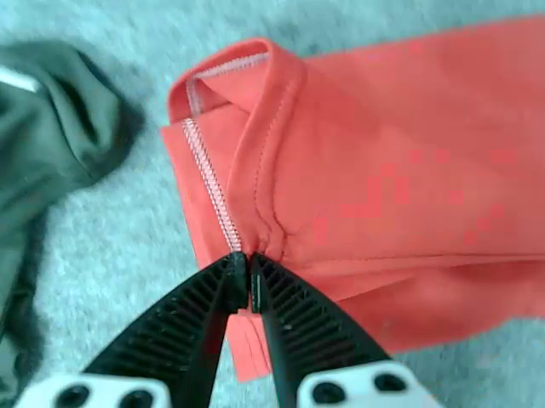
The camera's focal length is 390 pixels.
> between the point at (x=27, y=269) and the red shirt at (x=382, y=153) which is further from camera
the point at (x=27, y=269)
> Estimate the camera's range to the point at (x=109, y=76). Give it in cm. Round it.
19 cm
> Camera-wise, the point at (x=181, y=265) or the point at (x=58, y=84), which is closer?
the point at (x=58, y=84)
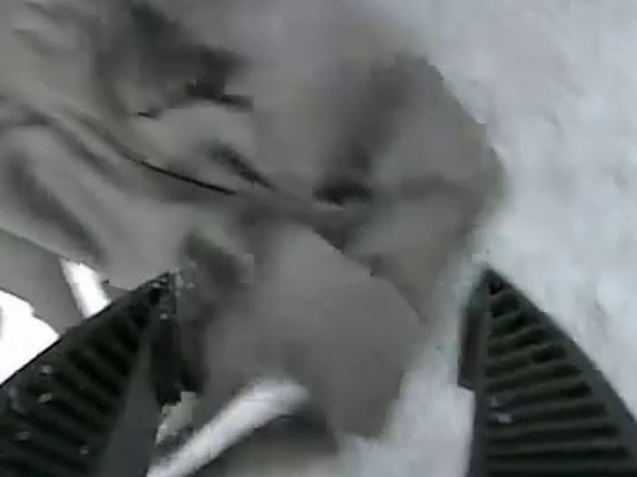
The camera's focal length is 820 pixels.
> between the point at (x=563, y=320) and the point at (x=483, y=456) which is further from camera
the point at (x=563, y=320)
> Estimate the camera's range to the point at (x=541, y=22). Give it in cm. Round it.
25 cm
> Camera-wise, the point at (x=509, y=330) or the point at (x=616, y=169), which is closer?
the point at (x=509, y=330)
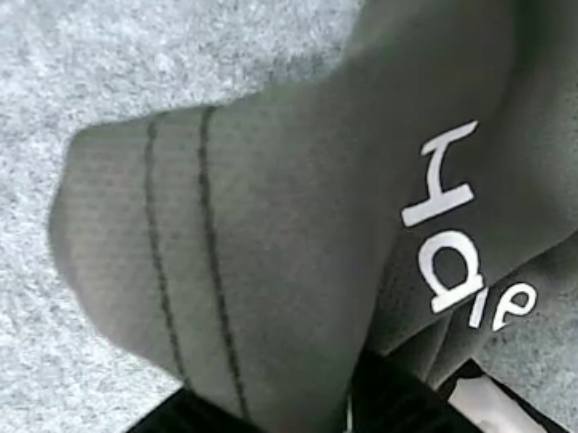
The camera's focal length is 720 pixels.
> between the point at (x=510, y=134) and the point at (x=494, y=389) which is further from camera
the point at (x=494, y=389)
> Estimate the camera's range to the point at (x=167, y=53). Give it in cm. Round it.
18 cm
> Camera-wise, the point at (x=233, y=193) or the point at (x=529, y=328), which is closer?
the point at (x=233, y=193)
